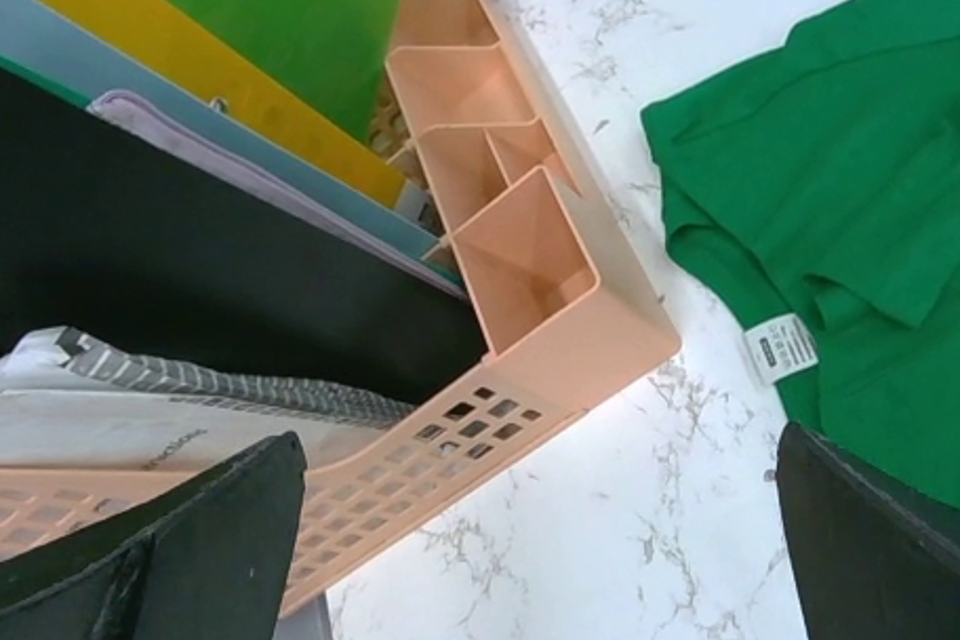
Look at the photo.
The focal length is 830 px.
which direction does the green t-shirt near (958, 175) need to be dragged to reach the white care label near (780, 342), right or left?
left
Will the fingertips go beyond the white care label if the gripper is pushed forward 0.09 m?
no
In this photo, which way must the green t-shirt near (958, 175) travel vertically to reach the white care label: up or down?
down
